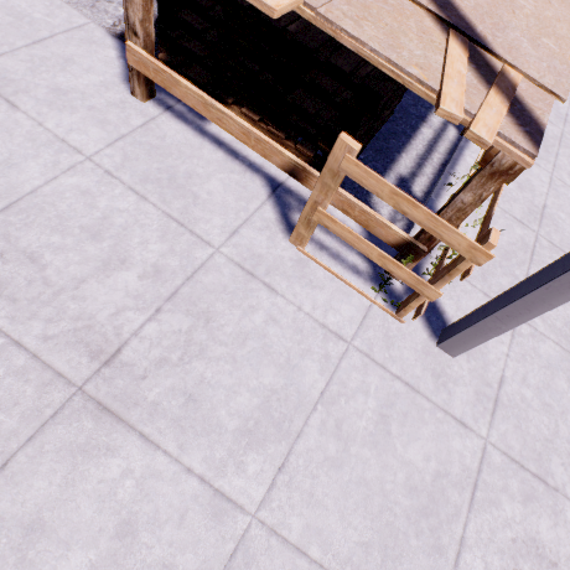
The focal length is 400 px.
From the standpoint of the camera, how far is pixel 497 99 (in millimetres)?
2102

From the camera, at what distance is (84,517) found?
2.29m

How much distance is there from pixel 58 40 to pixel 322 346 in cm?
365

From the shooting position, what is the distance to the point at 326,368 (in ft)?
9.59

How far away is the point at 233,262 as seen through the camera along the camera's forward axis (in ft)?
10.2

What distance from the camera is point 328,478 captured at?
262 cm

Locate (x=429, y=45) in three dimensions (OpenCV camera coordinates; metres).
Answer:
(0.90, -1.49, 2.25)

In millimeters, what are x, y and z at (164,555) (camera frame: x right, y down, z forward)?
(-605, 1384, 2295)

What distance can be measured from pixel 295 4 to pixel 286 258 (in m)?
1.78

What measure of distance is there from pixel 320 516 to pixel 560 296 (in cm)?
194

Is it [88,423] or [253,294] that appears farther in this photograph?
[253,294]

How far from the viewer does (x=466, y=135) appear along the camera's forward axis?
1.94m

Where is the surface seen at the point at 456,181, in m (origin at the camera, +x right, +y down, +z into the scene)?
(1.95, -1.17, 4.21)

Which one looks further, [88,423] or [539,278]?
[88,423]

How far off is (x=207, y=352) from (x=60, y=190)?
1.62 meters

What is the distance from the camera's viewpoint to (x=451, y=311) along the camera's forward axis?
341cm

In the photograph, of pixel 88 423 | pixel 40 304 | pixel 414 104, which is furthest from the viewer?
pixel 414 104

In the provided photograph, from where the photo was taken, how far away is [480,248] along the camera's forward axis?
2.25m

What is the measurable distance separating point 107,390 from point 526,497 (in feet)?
9.64

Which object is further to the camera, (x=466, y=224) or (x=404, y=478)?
(x=466, y=224)

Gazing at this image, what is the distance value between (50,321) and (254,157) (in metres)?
2.06

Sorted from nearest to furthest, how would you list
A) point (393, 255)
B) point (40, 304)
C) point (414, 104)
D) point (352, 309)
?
1. point (40, 304)
2. point (352, 309)
3. point (393, 255)
4. point (414, 104)

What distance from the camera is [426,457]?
2818 mm
